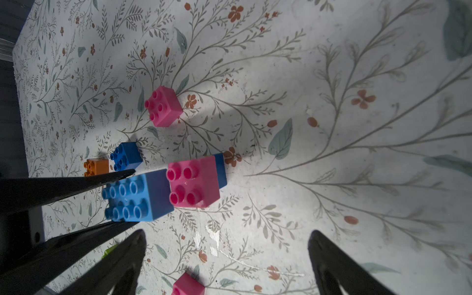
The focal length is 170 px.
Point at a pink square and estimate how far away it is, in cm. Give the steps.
Position in the image: (187, 286)
Opposite edges: (174, 283), (200, 283)
Apparent size = 200 − 174 = 26 px
Real size ≈ 3.0 cm
Distance from the camera = focal length × real size ÷ apparent size = 170 × 3.0 ÷ 26 = 19.6 cm
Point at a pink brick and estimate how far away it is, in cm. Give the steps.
Position in the image: (163, 105)
Opposite edges: (149, 113), (178, 100)
Apparent size = √((178 − 149)² + (113 − 100)²) = 32 px
Real size ≈ 3.6 cm
Distance from the camera = focal length × real size ÷ apparent size = 170 × 3.6 ÷ 32 = 19.1 cm
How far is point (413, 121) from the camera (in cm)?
10.1
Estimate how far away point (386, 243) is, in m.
0.111
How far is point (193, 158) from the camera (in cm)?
18.9
